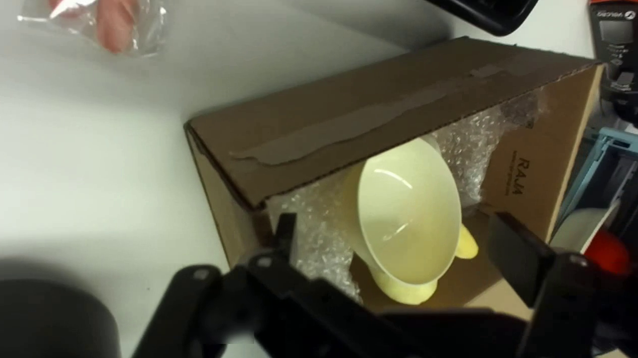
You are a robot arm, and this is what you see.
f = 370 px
Pixel (500, 50) appears at a camera distance of 265 millimetres.
Relative to the camera, the bowl at pixel (409, 214) sits at a depth of 241 millimetres.
A straight line from the box at pixel (348, 113) to pixel (29, 269) would be 203 millimetres long.
The distance separating the bowl at pixel (409, 214) and pixel (85, 336) is roughly 195 millimetres.
The range from the camera to the box at pixel (348, 113) is 199 millimetres.
In camera coordinates, pixel (29, 269) has a depth of 213 millimetres.
The camera sees pixel (76, 63) at a depth of 187 millimetres.
Of pixel (369, 111) and pixel (558, 36), the one sitting further away is pixel (558, 36).
